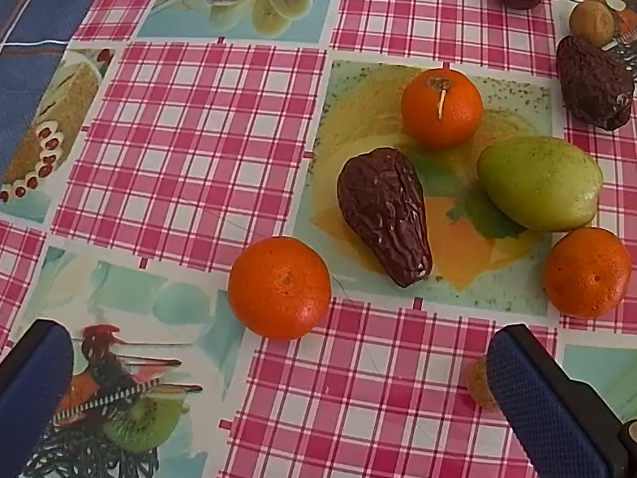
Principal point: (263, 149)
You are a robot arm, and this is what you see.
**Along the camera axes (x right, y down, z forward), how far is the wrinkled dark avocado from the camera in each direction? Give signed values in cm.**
[4.1, 1.4, 18.3]

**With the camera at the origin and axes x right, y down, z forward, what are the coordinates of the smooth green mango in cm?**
[9.9, 0.2, 16.8]

